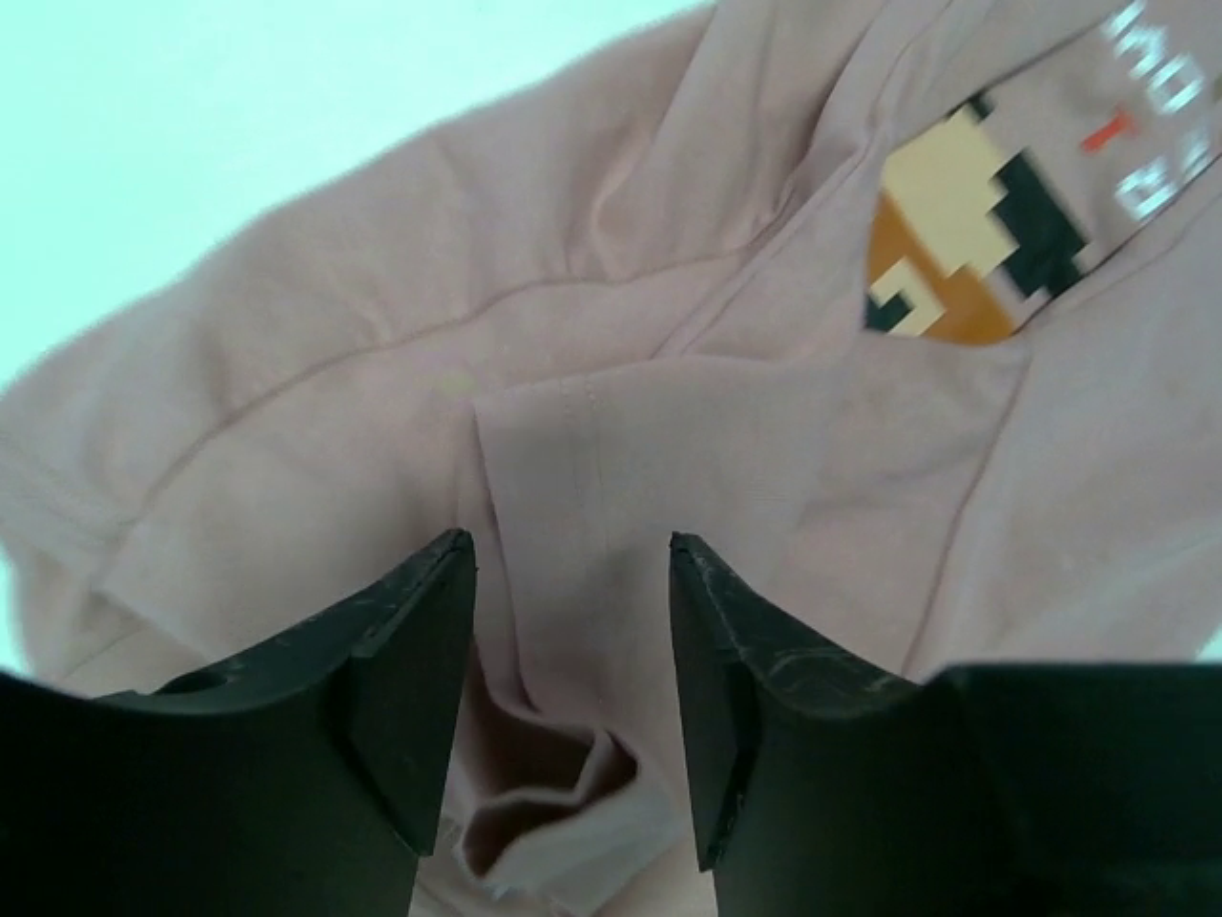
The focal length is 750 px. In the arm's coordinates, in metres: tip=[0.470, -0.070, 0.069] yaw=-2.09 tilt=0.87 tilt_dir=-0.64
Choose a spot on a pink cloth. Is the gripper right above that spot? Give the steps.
Pink cloth: pixel (562, 329)
Where the gripper would land: (560, 538)
Gap right in the picture ≈ 0.001 m
Gap up in the picture ≈ 0.049 m
Picture right, in the arm's axes = (cos(yaw), sin(yaw)) = (cos(-2.09), sin(-2.09)) = (-0.496, -0.868)
Picture up, in the arm's axes = (-sin(yaw), cos(yaw)) = (0.868, -0.496)
Move = gap right · picture right + gap up · picture up = 0.001 · (-0.496, -0.868) + 0.049 · (0.868, -0.496) = (0.042, -0.025) m
Target = tip + move = (0.470, -0.070) + (0.042, -0.025) = (0.512, -0.095) m
Length of the move = √(0.042² + (-0.025)²) = 0.049 m
Lined up (within 0.02 m)? 0.049 ≥ 0.02, so no
